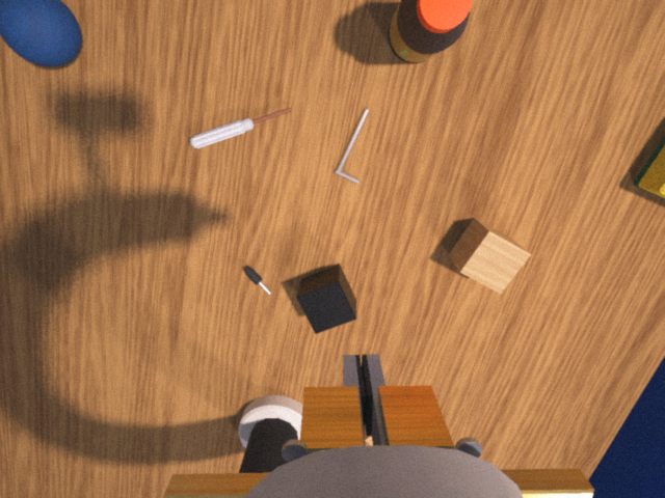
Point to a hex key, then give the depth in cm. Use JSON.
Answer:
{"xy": [349, 148], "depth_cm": 36.7}

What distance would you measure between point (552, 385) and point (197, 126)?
0.479m

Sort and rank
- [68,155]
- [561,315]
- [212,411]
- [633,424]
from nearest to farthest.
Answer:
[68,155] < [561,315] < [212,411] < [633,424]

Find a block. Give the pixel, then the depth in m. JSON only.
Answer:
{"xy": [488, 255], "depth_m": 0.355}

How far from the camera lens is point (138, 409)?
0.492 m

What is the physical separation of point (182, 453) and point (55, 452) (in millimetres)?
173

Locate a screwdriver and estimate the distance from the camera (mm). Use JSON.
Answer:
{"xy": [230, 130], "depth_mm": 360}

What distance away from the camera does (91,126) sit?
0.374m

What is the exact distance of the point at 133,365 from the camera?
469mm

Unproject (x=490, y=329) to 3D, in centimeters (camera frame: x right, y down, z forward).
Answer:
(17.5, 8.9, 43.2)

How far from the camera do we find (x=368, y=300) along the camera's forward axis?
42.6 cm

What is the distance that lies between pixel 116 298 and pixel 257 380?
18.5cm

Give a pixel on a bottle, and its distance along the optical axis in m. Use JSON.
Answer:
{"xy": [426, 28], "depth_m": 0.244}

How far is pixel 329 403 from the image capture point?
9.7 cm

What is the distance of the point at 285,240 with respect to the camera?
40.6 centimetres

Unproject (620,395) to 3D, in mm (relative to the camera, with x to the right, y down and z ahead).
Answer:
(335, 171, 455)

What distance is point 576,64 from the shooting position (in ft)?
1.113

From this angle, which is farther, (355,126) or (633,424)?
(633,424)

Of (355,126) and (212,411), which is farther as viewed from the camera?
(212,411)

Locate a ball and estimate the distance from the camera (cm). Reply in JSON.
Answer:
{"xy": [41, 31], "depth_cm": 30.1}

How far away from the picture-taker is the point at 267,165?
38.0 centimetres

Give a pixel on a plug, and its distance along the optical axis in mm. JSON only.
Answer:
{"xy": [256, 278], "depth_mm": 412}

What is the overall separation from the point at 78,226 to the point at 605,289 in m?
0.557
